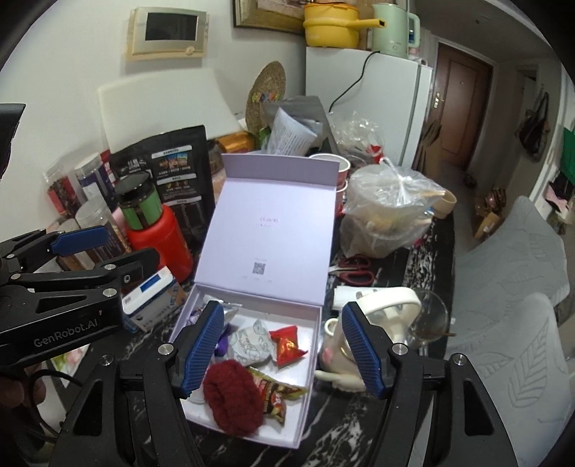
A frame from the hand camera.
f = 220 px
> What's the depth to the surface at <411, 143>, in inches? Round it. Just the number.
28
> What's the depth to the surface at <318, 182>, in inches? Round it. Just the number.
16
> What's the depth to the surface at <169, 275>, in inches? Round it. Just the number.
14
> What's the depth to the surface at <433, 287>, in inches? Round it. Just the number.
16
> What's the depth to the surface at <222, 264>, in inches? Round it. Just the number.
14
